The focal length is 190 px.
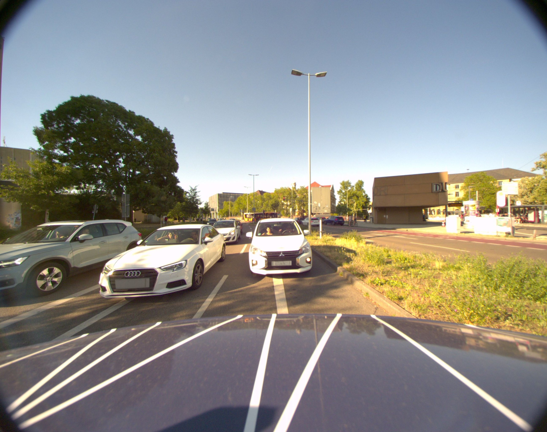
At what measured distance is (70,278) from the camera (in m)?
4.70

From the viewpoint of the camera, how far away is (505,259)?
708 centimetres

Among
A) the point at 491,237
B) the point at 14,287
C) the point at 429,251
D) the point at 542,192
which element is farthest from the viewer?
the point at 542,192

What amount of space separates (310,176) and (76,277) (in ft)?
42.2

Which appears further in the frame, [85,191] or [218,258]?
[85,191]

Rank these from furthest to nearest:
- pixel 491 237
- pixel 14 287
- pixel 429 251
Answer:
1. pixel 491 237
2. pixel 429 251
3. pixel 14 287

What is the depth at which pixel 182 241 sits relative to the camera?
261 inches

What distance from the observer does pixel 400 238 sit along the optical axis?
13763 millimetres

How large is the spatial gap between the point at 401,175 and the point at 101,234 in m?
34.5

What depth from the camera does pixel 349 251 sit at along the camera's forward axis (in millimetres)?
8369

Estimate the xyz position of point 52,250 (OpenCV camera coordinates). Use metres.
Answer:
(-5.18, 0.76, 4.48)

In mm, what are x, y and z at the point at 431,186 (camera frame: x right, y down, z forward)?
(22498, -4491, 27589)

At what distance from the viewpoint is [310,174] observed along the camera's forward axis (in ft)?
45.7

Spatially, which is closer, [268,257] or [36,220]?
[268,257]

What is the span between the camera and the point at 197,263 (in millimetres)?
4334

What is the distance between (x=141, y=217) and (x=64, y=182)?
6066cm

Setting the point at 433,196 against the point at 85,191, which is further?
the point at 85,191

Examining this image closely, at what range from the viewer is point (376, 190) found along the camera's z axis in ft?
100

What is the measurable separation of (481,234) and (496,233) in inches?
88.6

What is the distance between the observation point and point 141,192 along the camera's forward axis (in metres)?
26.6

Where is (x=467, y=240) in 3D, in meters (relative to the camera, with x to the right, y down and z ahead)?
(11.63, 1.38, 11.57)

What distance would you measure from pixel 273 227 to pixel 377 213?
33.1m

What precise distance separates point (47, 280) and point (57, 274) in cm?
22
